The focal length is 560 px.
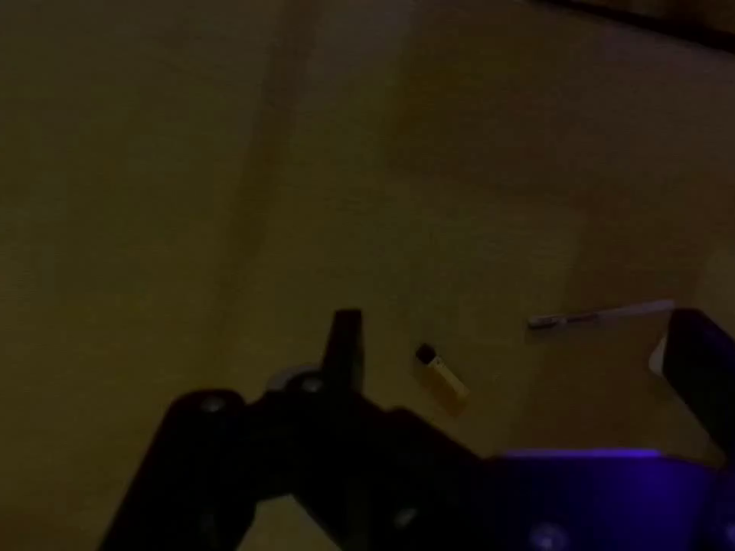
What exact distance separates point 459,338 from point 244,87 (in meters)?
0.315

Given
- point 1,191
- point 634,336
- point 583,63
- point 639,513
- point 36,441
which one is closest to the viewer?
point 639,513

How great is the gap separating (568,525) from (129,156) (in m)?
0.568

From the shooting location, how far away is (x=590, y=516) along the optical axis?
0.081 metres

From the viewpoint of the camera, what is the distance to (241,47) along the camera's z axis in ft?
1.722

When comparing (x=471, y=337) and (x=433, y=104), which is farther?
(x=471, y=337)

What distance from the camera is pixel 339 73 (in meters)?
0.520

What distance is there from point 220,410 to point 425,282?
449 millimetres

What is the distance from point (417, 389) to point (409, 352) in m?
0.042

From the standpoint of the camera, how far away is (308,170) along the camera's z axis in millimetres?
540

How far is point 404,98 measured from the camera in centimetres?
51.7

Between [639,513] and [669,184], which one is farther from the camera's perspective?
[669,184]

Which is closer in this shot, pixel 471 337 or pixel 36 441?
pixel 471 337

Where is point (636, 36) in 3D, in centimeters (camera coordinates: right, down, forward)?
(24.0, -21.4, 48.5)

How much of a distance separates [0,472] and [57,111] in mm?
404

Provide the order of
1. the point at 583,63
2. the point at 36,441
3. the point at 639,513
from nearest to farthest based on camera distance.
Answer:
1. the point at 639,513
2. the point at 583,63
3. the point at 36,441

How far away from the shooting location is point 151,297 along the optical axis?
587 mm

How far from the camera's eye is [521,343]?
0.550m

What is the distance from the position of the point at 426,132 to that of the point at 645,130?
0.656 feet

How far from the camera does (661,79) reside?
1.601ft

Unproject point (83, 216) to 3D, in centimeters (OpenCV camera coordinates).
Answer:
(-27.6, -5.7, 57.5)

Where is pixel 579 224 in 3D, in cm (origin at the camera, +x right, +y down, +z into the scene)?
(20.1, -4.8, 51.9)

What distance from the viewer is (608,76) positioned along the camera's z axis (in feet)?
1.618
